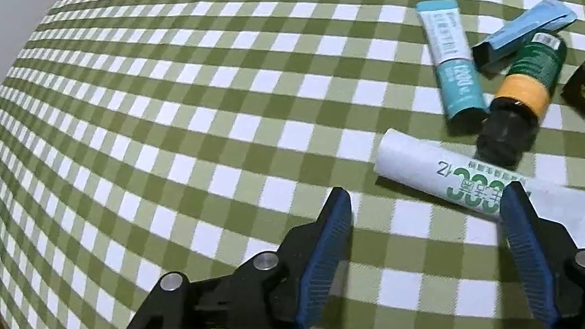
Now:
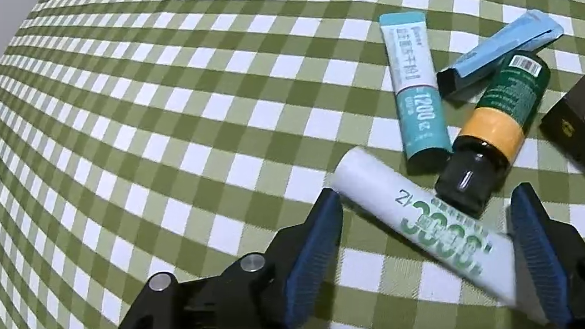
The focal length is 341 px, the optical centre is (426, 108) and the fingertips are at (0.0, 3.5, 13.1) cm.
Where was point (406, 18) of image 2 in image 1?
[441, 5]
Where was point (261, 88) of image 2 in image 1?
[308, 64]
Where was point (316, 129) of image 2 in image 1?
[363, 98]
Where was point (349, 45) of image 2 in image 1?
[388, 27]
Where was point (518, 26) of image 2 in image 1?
[537, 11]
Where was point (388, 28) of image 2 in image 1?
[426, 13]
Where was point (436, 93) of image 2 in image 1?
[472, 65]
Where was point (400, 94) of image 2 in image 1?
[440, 66]
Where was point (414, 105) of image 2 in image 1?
[454, 74]
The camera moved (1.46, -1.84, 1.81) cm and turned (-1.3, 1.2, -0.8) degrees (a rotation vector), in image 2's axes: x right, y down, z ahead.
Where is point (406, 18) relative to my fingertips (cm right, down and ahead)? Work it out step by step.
Same point in image 1: (441, 5)
Lens distortion: small
Without the rotation = (441, 5) rotated by (1.3, -1.2, 0.8) degrees = (435, -3)
Parallax in x = 435 - 406 = 29 px
Pixels from centre = 435 - 426 = 9 px
Depth = (focal length * move right - pixels from centre * move ahead) / parallax = (341 * 1.46 - 9 * 1.81) / 29 = (497.86 - 16.29) / 29 = 481.57 / 29 = 16.6 cm
Right of the camera = (x - centre x) * depth / focal length = (406 - 426) * 16.6 / 341 = -1.0 cm
Down from the camera = (y - centre y) * depth / focal length = (18 - 108) * 16.6 / 341 = -4.4 cm
Offset = (right, down, depth) - fingertips = (-1.0, -4.4, 16.6) - (0.0, 3.5, 13.1) = (-1.0, -7.9, 3.5) cm
If I closed now, would that point be between the fingertips? no
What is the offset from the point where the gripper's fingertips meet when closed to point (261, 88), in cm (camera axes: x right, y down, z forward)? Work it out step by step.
Same point in image 1: (308, 64)
Lens distortion: too large to triangulate
Depth: about 15.2 cm
Right of the camera: about -8.1 cm
Down from the camera: about -1.0 cm
Offset = (right, down, depth) - fingertips = (-8.1, -1.0, 15.2) - (0.0, 3.5, 13.1) = (-8.1, -4.5, 2.1) cm
If I closed now, would that point be between the fingertips? no
